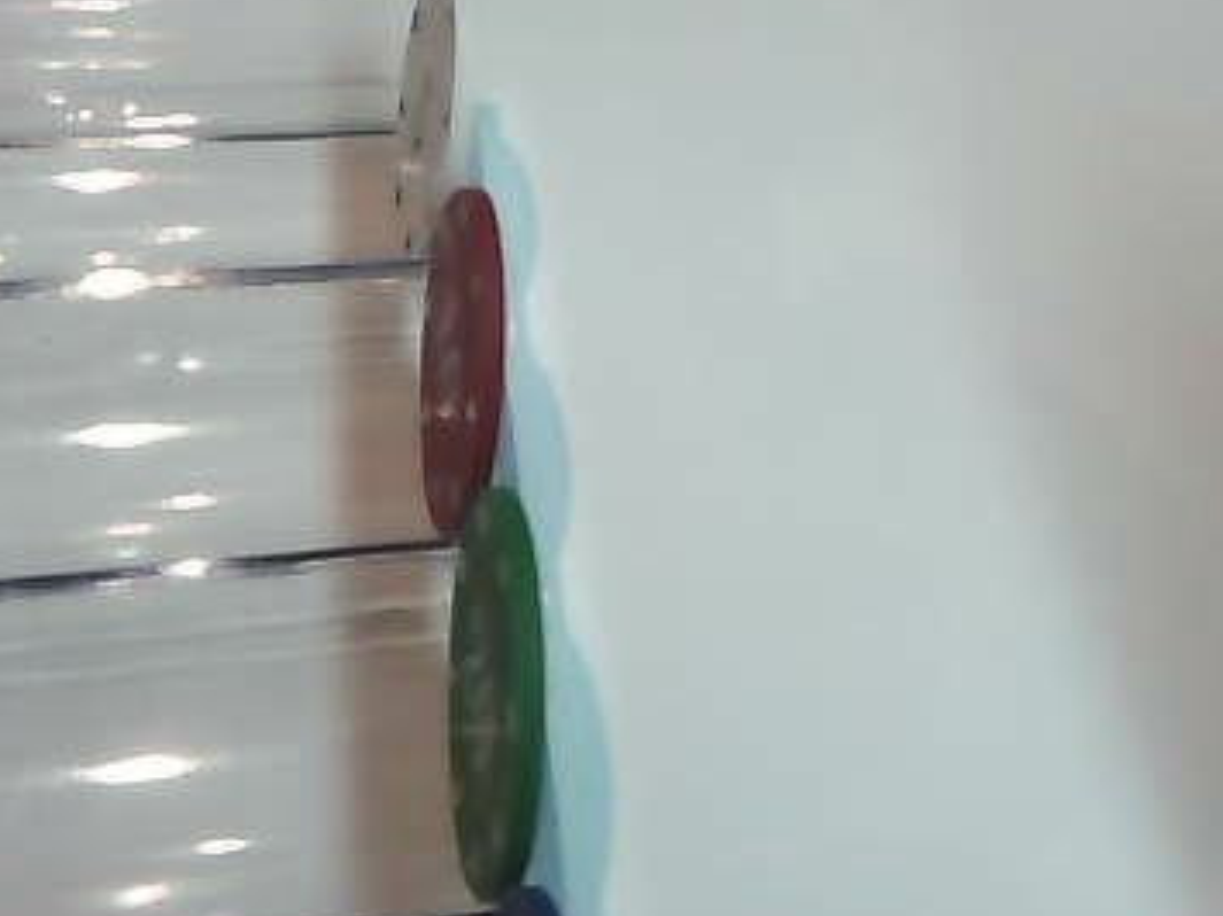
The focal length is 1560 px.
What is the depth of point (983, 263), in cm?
21.9
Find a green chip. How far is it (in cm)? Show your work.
Pixel: (497, 656)
Edge pixels: (496, 487), (496, 897)
Size in pixels = 897 - 487 = 410 px
Actual size ≈ 3.7 cm
Distance = focal length * actual size / size in pixels = 1560 * 3.7 / 410 = 14.1 cm
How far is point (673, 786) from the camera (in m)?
0.167
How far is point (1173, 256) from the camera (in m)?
0.224
